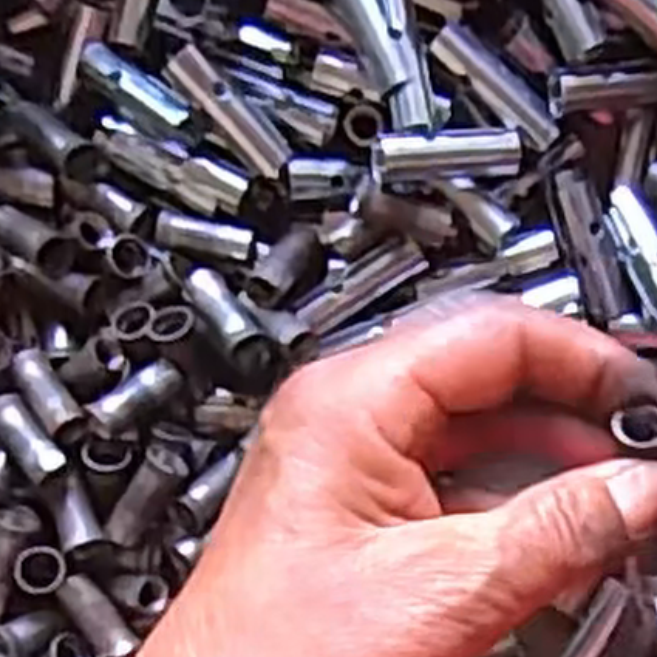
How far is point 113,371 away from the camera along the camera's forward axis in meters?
0.332

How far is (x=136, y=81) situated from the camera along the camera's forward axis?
0.333 m

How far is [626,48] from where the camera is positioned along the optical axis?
0.319m

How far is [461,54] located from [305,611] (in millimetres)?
161

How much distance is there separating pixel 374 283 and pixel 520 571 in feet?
0.380

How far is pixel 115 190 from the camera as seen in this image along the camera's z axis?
0.341 metres

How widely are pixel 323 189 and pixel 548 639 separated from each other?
0.135 metres

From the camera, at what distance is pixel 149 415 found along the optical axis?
0.326m

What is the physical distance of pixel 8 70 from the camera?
0.343 metres

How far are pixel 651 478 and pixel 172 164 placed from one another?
6.09 inches

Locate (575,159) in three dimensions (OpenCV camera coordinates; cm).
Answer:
(6.7, -4.6, 33.6)

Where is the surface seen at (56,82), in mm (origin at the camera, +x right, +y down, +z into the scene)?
(-71, -65, 349)

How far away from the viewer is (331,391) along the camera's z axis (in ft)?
0.798

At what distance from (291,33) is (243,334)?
7.9 centimetres

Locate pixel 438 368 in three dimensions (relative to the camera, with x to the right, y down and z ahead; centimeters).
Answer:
(2.2, 0.8, 24.6)

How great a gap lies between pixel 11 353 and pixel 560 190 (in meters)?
0.148

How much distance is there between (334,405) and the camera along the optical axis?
24.1cm

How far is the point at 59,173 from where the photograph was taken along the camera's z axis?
33.7 centimetres
